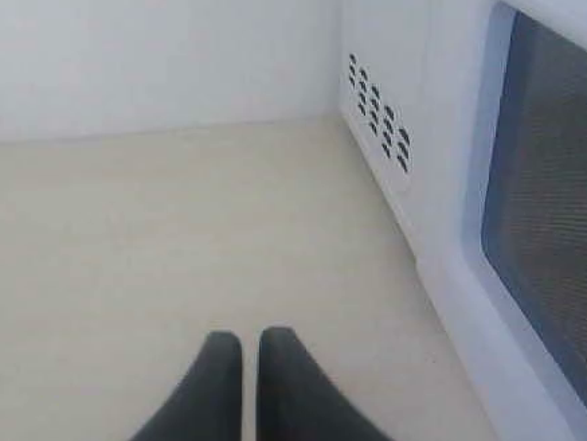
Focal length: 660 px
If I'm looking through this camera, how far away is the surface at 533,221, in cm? About 30.6 centimeters from the camera.
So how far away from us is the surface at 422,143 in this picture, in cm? 41.6 centimeters.
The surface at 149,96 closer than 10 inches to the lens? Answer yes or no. No
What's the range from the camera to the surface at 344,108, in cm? 66.0 centimeters or so.
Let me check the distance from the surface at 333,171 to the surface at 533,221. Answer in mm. approx 302 millimeters
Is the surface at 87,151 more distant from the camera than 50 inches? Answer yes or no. No
